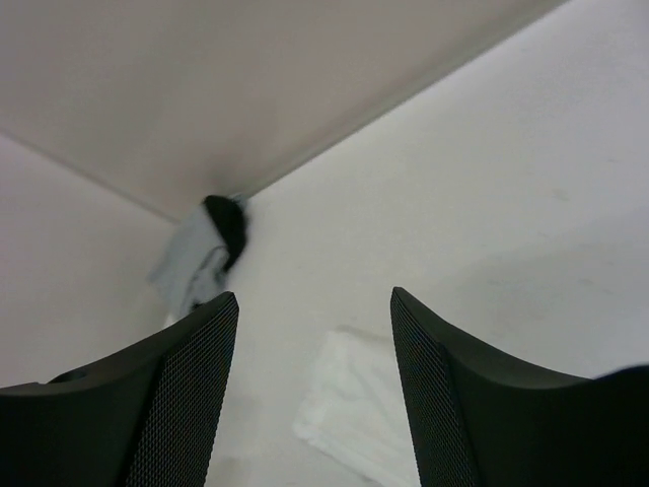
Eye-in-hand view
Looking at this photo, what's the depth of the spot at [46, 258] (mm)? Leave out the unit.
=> 763
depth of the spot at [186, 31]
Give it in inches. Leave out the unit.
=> 21.0
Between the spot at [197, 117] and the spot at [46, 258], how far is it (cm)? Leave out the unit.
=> 41.4
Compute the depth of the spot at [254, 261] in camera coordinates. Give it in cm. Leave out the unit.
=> 67.3
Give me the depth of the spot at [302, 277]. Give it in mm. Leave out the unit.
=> 553
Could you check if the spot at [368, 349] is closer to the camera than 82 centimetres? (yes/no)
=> yes
